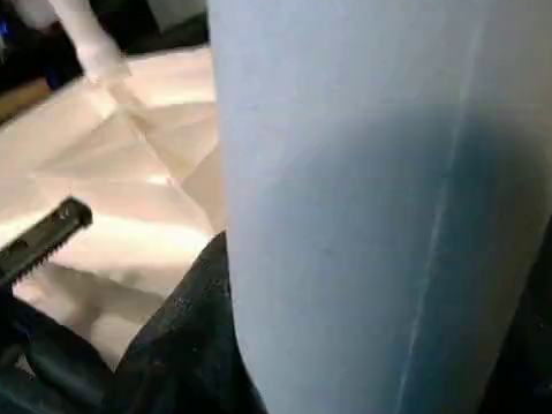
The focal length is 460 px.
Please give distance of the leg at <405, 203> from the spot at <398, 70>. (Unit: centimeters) 1.3
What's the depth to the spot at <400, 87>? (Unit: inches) 1.6
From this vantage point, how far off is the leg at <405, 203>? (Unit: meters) 0.046
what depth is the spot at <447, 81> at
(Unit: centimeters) 4.1
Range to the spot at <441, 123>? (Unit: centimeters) 4.2
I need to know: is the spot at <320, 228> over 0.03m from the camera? yep
